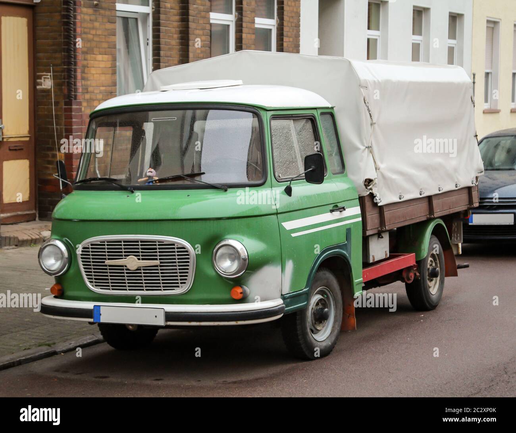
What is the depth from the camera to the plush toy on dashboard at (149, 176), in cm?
701.6
